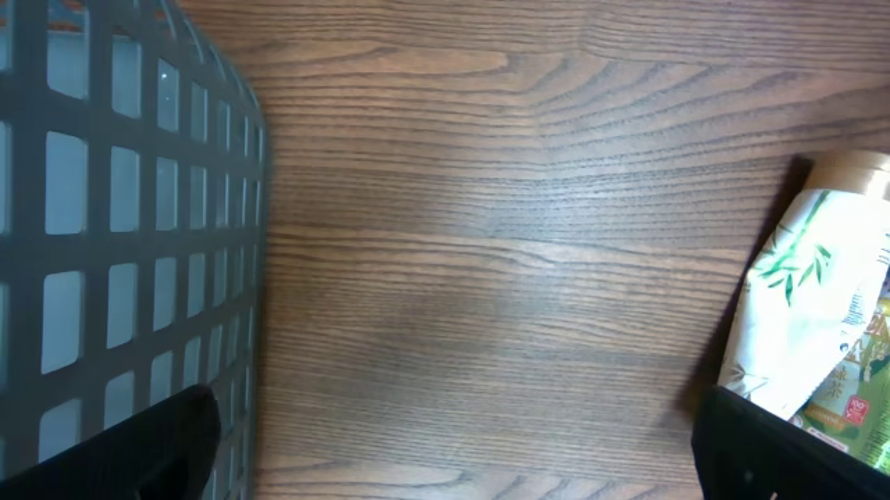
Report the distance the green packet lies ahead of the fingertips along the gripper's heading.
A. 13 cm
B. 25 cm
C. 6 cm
A

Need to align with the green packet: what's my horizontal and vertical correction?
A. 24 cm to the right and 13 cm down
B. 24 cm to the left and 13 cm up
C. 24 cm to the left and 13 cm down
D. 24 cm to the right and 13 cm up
A

